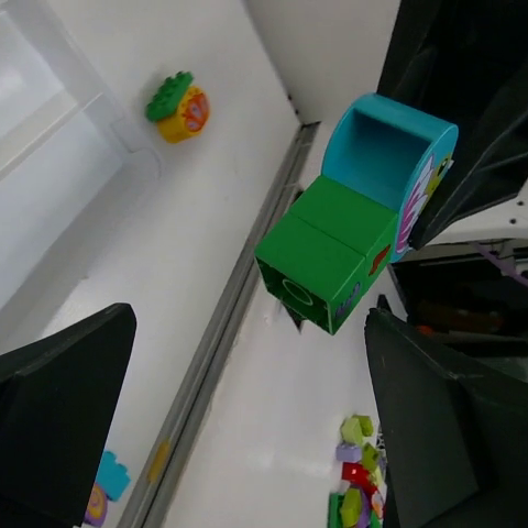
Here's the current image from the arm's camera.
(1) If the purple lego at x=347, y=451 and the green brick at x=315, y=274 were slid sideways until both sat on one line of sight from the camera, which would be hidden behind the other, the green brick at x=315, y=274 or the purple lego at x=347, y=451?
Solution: the purple lego
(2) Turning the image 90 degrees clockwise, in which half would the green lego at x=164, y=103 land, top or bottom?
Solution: top
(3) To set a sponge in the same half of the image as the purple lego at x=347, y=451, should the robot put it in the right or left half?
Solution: right
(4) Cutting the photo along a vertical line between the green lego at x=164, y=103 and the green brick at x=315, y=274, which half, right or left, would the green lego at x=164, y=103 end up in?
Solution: left
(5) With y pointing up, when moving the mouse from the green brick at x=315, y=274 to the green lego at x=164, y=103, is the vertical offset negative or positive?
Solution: positive
